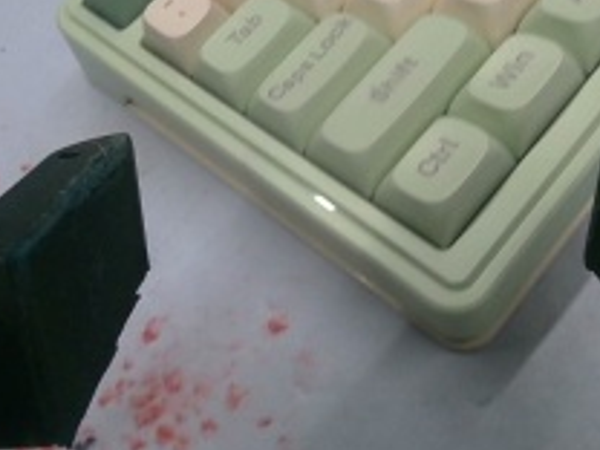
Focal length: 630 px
**Give the depth of pixel (408,209) relative to the camera.**
roughly 11.6 cm

**Pixel (532,255) is how far from the keyboard @ (416,53)?**
roughly 4.7 cm

**How far away does the keyboard @ (416,53) sit from the point where this was shot?**
roughly 12.6 cm

**What is the distance between the camera and pixel (364,62)?**
roughly 13.3 cm

**Range to pixel (416,203)?**
roughly 11.3 cm

**Tell me the distance between the camera and pixel (471,362).**
roughly 12.5 cm

**Find the depth of pixel (532,255).**
roughly 11.6 cm

